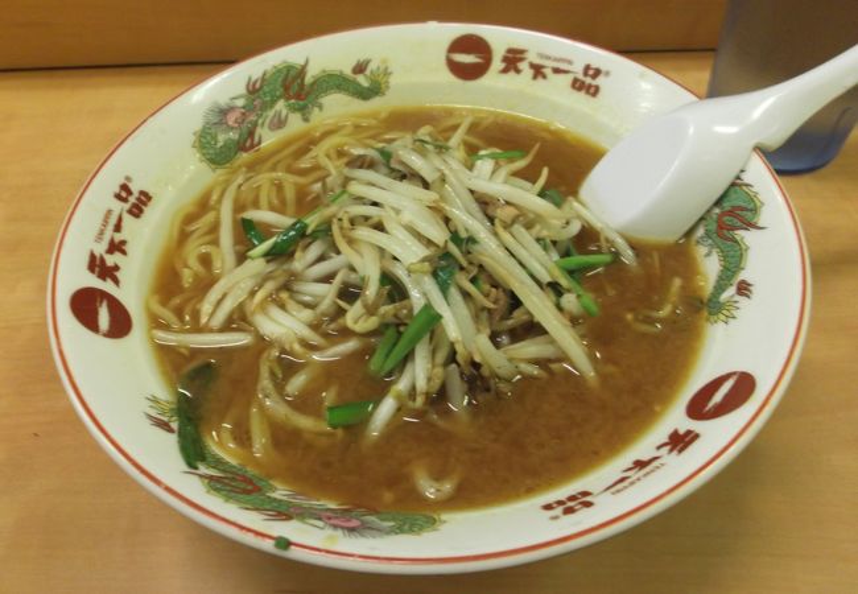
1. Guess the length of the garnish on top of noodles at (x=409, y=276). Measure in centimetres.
14.6
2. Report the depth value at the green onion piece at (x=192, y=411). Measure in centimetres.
27.5
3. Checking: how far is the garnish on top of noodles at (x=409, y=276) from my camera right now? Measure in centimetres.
29.1
